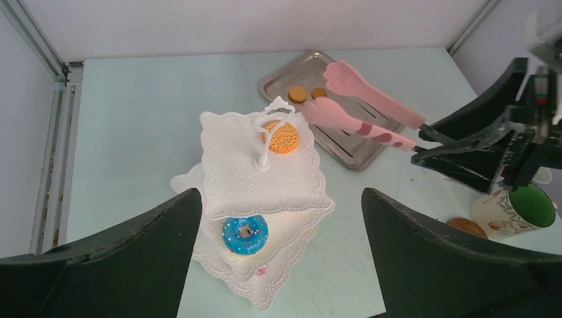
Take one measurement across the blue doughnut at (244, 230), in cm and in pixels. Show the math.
True size ~ 6.4 cm
Edges: (223, 238), (268, 233)
Size in pixels = sqrt((268 - 223)**2 + (238 - 233)**2) = 45 px
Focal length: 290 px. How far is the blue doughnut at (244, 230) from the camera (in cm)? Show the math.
Depth = focal length * true size / size in pixels = 290 * 6.4 / 45 = 41.2 cm
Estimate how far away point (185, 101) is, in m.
0.69
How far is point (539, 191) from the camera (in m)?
0.60
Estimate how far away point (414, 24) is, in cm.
86.1
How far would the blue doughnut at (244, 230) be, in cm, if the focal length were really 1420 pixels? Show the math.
Depth = focal length * true size / size in pixels = 1420 * 6.4 / 45 = 202.0 cm
